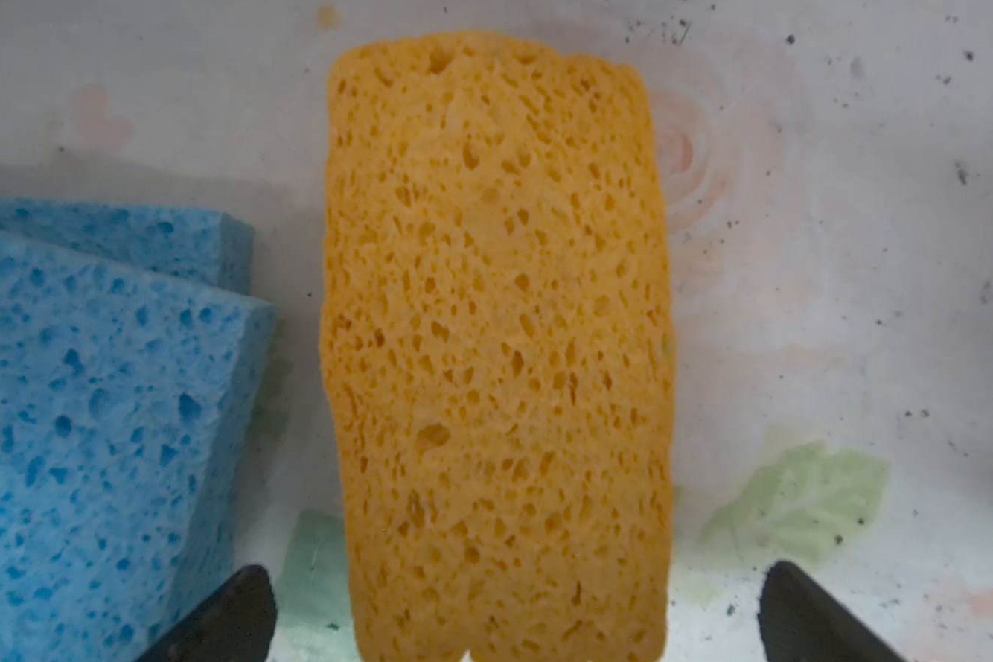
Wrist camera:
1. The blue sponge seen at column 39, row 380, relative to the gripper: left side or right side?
left
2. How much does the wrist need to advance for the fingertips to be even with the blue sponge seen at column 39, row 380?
about 0.015 m
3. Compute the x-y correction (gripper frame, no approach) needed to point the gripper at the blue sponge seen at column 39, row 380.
left 0.085 m and up 0.037 m
